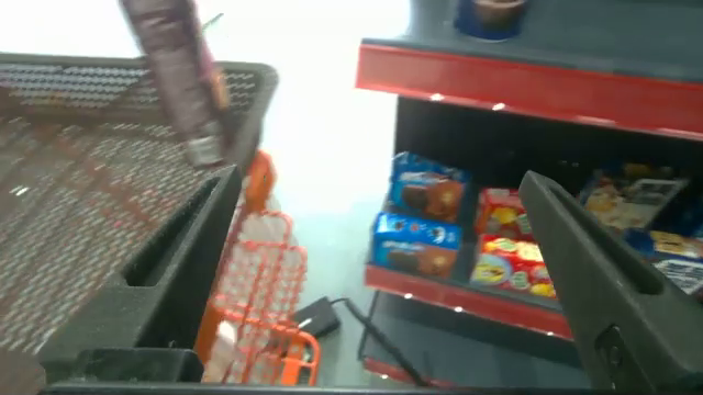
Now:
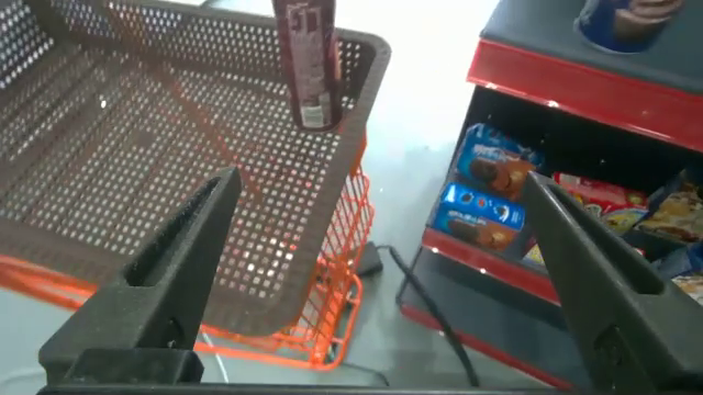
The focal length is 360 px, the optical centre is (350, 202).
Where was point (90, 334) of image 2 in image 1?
on the gripper
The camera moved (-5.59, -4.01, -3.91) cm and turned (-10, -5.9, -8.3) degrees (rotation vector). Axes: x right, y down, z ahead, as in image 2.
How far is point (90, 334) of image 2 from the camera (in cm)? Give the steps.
In image 1: it moves with the camera, so can't triangulate
Depth by eye: about 6.8 cm
